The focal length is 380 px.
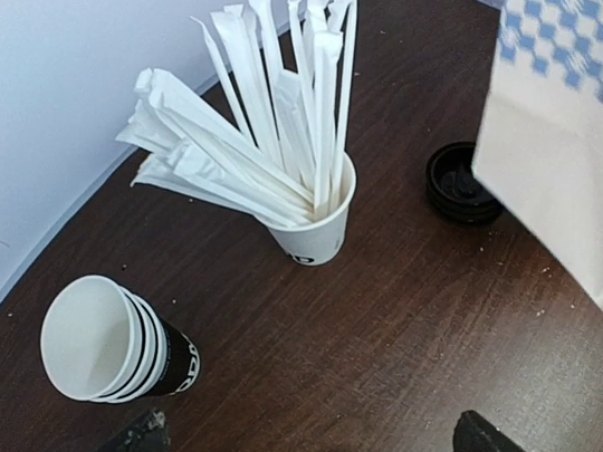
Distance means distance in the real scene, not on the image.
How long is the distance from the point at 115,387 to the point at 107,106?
0.381 meters

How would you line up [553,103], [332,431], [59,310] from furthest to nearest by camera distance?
[332,431] > [59,310] > [553,103]

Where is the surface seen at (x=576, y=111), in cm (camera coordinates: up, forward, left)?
(7.6, 18.9, -17.5)

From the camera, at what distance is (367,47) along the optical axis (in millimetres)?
518

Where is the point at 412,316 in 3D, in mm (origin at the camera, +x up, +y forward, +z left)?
(-85, 339, -106)

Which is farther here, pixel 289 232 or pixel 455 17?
pixel 455 17

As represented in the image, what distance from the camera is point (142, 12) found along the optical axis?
1.312 feet

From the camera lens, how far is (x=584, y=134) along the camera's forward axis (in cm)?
18.9

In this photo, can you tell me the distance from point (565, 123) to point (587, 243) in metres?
0.082

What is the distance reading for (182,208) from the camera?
0.430 m

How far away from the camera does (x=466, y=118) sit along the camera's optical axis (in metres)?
0.435

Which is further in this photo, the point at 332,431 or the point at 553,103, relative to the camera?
the point at 332,431

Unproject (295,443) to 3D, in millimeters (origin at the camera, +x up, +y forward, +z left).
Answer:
(-196, 300, 6)

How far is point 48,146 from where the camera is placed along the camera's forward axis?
0.405 metres

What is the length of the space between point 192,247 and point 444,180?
0.281 metres

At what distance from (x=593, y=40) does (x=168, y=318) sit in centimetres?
43.2

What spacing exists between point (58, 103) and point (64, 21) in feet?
0.337

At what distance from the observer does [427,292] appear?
1.138 feet

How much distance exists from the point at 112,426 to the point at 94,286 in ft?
0.634

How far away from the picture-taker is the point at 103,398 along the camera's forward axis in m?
0.216

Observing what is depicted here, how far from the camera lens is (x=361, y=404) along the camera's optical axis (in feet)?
1.015

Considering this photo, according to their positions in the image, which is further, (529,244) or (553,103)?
(529,244)

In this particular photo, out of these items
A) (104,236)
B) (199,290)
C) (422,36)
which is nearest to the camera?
(199,290)
